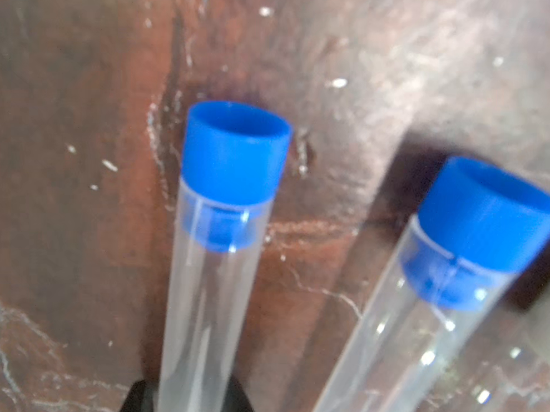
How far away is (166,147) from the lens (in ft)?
0.211

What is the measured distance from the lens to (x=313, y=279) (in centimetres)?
8.1

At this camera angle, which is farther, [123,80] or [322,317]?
[322,317]

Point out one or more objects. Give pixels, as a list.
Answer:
- clear blue-capped test tube (204, 319)

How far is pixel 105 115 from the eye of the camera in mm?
60

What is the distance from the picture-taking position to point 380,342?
0.080 m

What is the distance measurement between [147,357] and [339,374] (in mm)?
45

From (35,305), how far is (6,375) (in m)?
0.029

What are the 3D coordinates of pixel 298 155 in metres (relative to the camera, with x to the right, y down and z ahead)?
(0.003, -0.008, 0.068)

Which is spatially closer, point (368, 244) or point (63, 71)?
point (63, 71)

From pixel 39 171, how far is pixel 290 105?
4.8 cm

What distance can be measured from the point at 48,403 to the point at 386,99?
11.1 cm

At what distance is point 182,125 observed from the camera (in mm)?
63

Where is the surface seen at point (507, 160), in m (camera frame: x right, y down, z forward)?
(0.036, -0.007, 0.072)

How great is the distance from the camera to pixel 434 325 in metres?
0.074

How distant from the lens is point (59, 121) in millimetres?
60

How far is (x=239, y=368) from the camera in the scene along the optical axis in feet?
0.304

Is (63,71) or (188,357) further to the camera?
(188,357)
